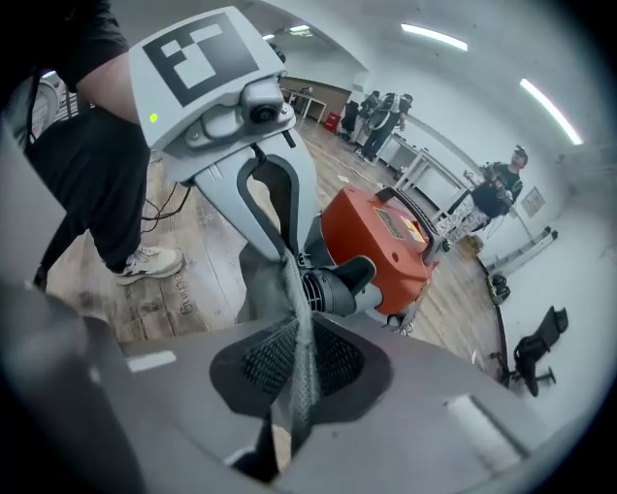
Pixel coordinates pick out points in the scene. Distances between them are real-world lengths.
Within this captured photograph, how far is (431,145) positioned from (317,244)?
181.10 inches

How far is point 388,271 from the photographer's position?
143mm

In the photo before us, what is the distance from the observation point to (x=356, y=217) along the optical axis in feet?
0.54

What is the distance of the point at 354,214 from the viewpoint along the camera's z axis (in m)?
0.17

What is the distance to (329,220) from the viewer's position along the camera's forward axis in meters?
0.21

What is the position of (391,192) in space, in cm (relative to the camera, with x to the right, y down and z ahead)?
(14.0, -9.1, 21.9)

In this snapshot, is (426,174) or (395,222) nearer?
(395,222)

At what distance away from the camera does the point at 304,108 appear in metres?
4.28

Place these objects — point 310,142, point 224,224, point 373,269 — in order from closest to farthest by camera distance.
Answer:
point 373,269 → point 224,224 → point 310,142

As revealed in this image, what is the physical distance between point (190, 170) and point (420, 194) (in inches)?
178.16

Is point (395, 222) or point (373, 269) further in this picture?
point (395, 222)

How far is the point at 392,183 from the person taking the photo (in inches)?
91.16

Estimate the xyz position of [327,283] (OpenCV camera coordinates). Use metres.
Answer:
(0.019, 0.037, 0.145)

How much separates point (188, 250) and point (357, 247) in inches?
23.53

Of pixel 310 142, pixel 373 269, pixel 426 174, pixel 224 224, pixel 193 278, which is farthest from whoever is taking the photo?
pixel 426 174

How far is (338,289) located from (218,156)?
0.15 m

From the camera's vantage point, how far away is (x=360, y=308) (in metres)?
0.16

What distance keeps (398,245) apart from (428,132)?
462.4cm

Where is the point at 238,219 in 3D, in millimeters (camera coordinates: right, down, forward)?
(-50, -19, 97)

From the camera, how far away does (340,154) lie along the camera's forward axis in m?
2.15

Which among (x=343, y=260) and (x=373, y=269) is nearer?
(x=373, y=269)

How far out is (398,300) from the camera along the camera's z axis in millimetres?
164

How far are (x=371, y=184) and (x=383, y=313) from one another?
1.88 m
